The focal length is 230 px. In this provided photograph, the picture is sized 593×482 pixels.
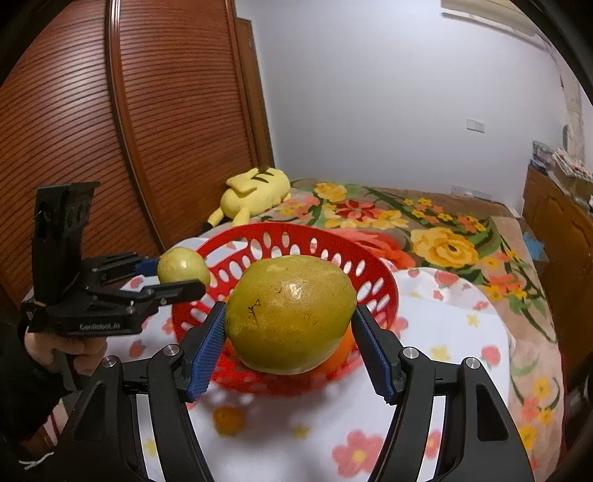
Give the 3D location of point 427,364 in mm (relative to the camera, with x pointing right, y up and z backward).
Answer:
(50, -43, -63)

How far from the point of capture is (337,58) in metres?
1.418

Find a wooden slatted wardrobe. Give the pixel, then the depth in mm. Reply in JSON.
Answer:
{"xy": [148, 111], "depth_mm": 645}

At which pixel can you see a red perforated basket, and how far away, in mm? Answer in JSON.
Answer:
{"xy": [374, 271], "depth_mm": 247}

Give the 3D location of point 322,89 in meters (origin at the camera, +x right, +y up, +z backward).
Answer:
(0.284, 1.391, -1.670)

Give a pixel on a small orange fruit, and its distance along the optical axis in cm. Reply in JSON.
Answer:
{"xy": [228, 419], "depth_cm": 16.9}

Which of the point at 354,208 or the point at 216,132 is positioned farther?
the point at 354,208

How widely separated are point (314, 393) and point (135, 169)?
88.0cm

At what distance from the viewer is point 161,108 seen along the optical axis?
27.13 inches

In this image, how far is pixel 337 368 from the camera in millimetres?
162

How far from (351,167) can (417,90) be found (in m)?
0.969

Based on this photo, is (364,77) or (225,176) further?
(364,77)

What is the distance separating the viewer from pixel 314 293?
0.096 metres

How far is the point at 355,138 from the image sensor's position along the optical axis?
71.98 inches

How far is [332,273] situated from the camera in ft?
0.354

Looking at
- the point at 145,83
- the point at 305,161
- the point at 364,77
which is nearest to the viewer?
the point at 145,83

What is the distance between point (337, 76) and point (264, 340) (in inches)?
83.53

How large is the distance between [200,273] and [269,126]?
7.596 ft

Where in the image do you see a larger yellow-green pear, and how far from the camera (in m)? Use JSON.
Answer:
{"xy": [293, 315], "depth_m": 0.089}

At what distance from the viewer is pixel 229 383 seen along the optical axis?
15.8 cm

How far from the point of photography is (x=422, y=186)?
1.764 meters

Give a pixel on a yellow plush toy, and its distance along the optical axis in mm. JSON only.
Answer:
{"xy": [256, 193], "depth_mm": 1054}
